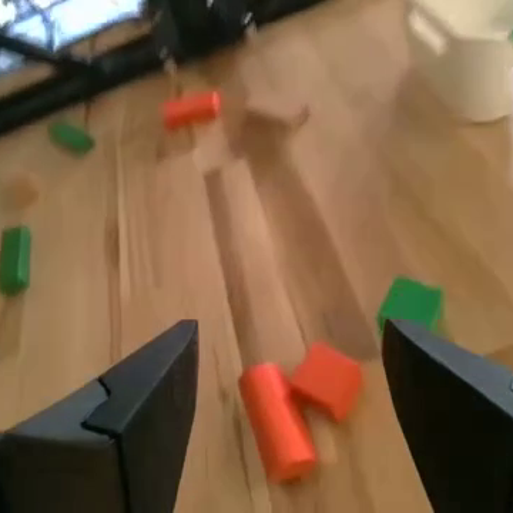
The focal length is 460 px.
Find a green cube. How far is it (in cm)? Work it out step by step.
Pixel: (412, 299)
Opposite edges: (381, 304), (441, 304)
Apparent size = 441 - 381 = 60 px
True size ≈ 3.4 cm
Depth = focal length * true size / apparent size = 460 * 3.4 / 60 = 26.1 cm
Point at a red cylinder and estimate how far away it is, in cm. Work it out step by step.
Pixel: (277, 421)
Opposite edges: (258, 366), (296, 478)
Apparent size = sqrt((296 - 258)^2 + (478 - 366)^2) = 118 px
True size ≈ 6.4 cm
Depth = focal length * true size / apparent size = 460 * 6.4 / 118 = 24.9 cm
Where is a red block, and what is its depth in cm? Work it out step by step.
Pixel: (327, 379)
Opposite edges: (302, 363), (355, 397)
Apparent size = sqrt((355 - 302)^2 + (397 - 363)^2) = 63 px
True size ≈ 3.6 cm
Depth = focal length * true size / apparent size = 460 * 3.6 / 63 = 26.3 cm
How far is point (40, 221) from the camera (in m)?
0.472
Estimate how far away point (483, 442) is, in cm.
6.9
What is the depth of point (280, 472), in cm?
24.6
